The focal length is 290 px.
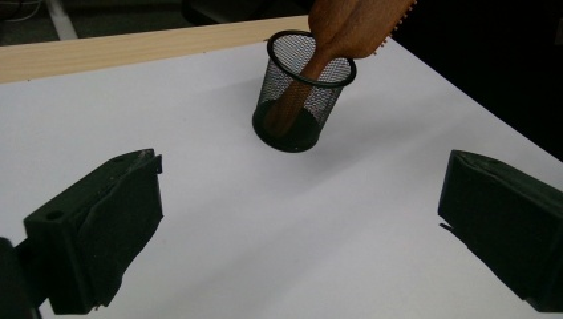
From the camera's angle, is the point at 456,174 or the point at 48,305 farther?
the point at 48,305

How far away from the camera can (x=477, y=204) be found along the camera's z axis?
0.256 feet

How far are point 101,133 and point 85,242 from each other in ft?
0.856

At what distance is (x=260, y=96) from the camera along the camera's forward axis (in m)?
0.306

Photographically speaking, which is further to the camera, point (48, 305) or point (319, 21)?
point (319, 21)

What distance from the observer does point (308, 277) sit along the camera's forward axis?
24.3 centimetres

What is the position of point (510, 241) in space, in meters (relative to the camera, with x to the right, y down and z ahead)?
(0.056, 0.020, 0.070)

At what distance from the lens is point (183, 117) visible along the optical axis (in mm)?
317

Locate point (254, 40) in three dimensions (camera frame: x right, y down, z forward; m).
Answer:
(-0.047, -0.202, 0.487)

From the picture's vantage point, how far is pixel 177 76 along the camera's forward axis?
35.8cm

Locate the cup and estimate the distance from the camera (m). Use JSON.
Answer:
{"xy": [302, 93], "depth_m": 0.262}

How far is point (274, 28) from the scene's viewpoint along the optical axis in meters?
0.530

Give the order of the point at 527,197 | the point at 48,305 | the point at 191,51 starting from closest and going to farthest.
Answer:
the point at 527,197 < the point at 48,305 < the point at 191,51

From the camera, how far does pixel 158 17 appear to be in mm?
1581

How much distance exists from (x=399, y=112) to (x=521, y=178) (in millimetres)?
381

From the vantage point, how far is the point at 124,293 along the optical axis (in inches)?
7.98

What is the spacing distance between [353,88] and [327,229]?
9.68 inches

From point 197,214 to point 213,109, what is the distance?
0.136 m
